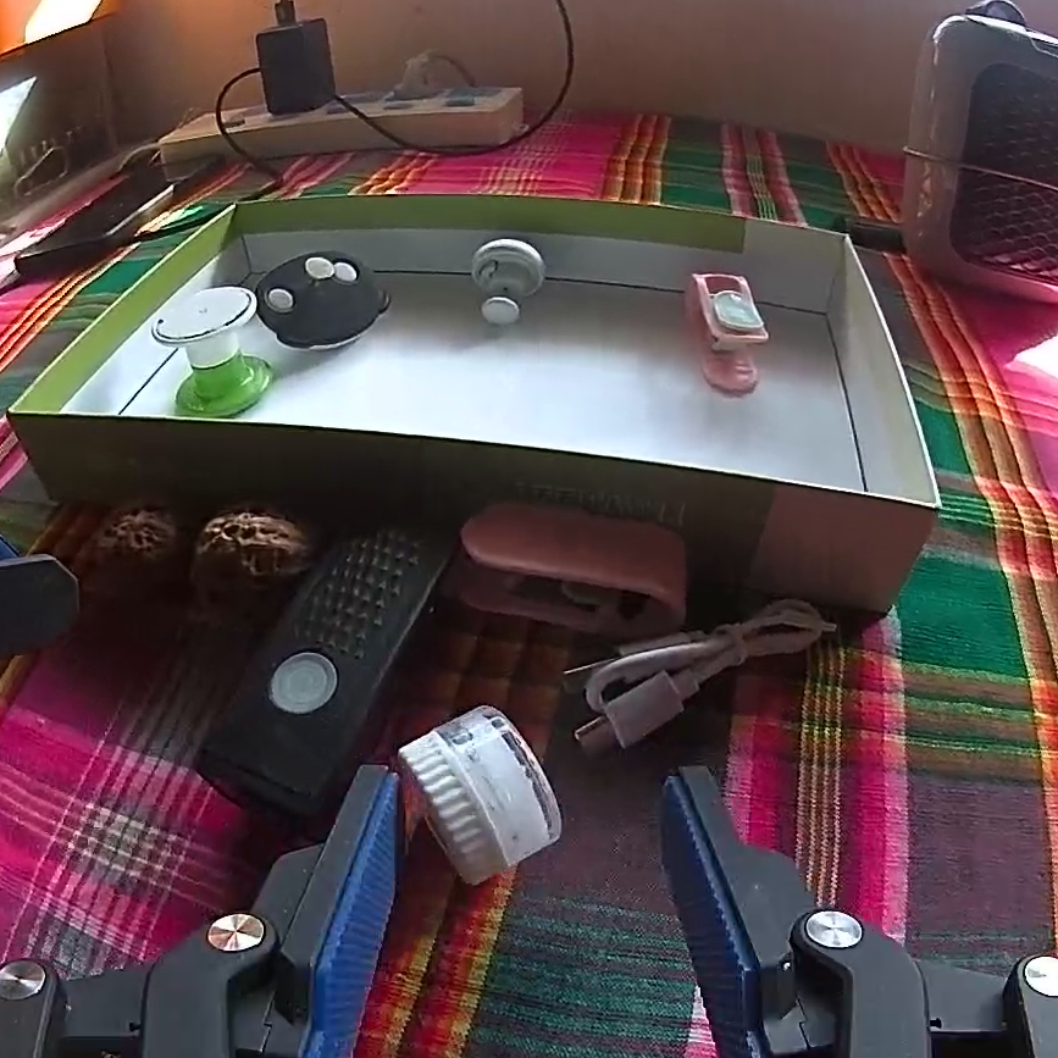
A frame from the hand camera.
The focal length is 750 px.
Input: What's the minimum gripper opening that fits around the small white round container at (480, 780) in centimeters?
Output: Roughly 2.0 cm
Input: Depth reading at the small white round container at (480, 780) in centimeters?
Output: Roughly 11.7 cm
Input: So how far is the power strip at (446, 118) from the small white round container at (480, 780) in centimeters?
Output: Roughly 42.7 cm
